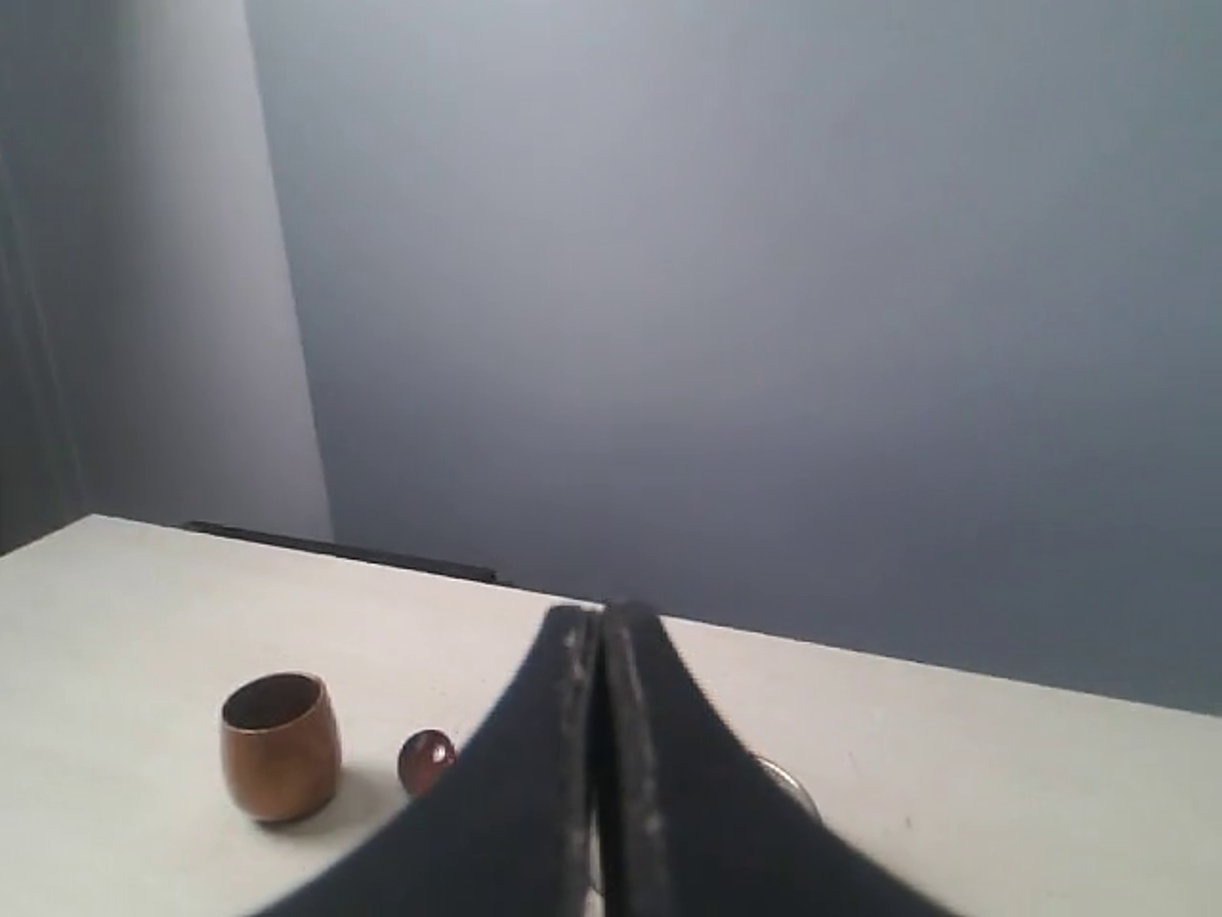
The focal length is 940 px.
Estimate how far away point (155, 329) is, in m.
1.51
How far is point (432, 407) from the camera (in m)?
1.28
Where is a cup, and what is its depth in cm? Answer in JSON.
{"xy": [279, 746], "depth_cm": 59.7}
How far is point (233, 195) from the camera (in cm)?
132.5
